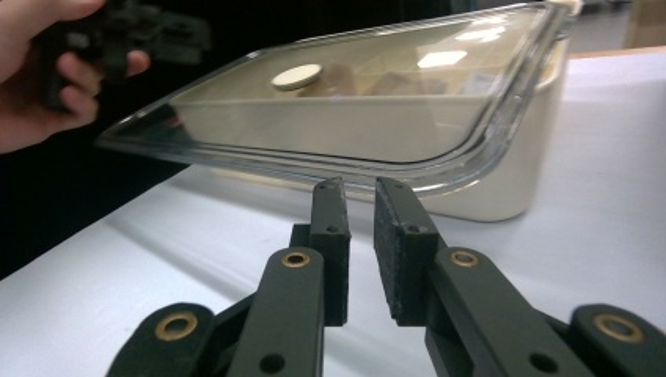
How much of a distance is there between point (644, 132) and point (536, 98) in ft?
0.473

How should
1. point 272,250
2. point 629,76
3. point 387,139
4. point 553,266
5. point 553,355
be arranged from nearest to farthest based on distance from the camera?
1. point 553,355
2. point 553,266
3. point 387,139
4. point 272,250
5. point 629,76

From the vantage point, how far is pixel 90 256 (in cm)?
25.6

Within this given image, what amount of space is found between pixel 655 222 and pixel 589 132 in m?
0.099

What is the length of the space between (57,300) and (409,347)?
224mm

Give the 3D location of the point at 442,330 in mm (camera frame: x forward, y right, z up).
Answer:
(73, 24, -31)

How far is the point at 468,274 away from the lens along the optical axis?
6.8cm

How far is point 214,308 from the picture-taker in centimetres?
18.3

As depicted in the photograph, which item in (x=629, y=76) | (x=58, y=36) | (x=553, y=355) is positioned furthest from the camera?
(x=629, y=76)

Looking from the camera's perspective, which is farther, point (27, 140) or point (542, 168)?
point (27, 140)

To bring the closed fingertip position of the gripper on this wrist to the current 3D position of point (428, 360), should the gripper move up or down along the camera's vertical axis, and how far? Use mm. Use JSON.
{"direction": "down", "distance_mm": 59}

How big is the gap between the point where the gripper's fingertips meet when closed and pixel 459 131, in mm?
80

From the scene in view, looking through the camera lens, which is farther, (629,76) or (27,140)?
(629,76)

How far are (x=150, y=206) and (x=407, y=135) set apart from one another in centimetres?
24.1

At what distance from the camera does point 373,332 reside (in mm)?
150

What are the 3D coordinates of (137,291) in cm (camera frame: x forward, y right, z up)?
(21.0, -12.0, -6.3)

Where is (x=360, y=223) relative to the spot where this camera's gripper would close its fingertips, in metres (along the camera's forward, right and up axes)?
(0.102, 0.009, -0.014)

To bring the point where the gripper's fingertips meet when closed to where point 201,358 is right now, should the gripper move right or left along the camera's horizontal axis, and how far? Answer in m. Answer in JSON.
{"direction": "left", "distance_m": 0.028}

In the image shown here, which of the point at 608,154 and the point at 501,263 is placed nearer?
the point at 501,263

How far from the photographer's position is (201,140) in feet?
0.983

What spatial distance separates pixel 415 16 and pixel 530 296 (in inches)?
52.92

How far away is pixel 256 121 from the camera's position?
0.793 ft

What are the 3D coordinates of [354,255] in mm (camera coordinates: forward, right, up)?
(192, 13, -37)

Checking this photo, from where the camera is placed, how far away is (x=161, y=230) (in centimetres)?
26.5

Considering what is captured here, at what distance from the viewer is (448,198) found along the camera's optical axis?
0.625 ft

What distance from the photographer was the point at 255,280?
0.195m

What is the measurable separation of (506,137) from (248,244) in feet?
0.535
